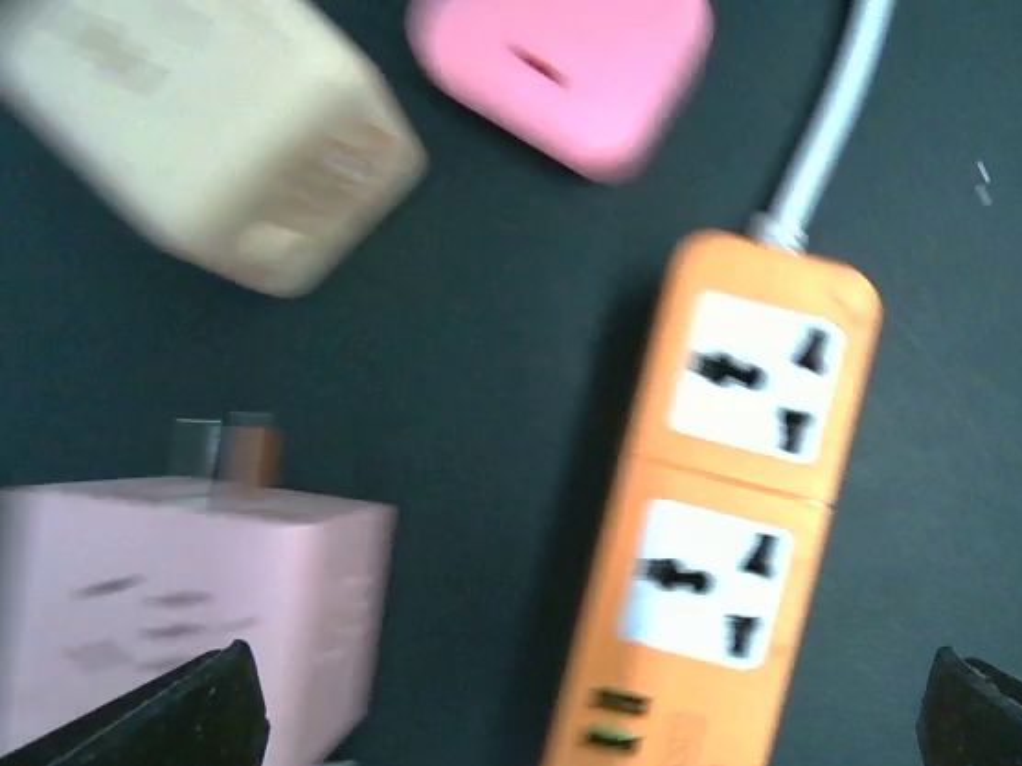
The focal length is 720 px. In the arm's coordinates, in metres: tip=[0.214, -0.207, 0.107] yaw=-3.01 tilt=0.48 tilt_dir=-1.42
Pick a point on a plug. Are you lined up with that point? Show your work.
Plug: at (585, 78)
Where the gripper would land: (599, 600)
Error right in the image ≈ -0.004 m
Error up in the image ≈ 0.130 m
Image right, in the arm's axes = (cos(yaw), sin(yaw)) = (cos(-3.01), sin(-3.01)) = (-0.991, -0.131)
Image up, in the arm's axes = (-sin(yaw), cos(yaw)) = (0.131, -0.991)
Move = error right × image right + error up × image up = -0.004 × (-0.991, -0.131) + 0.130 × (0.131, -0.991) = (0.021, -0.128) m
Goal = tip + move = (0.214, -0.207) + (0.021, -0.128) = (0.235, -0.335) m
Length of the move = √(0.021² + (-0.128)²) = 0.130 m
Lined up (within 0.02 m)? 0.130 ≥ 0.02, so no
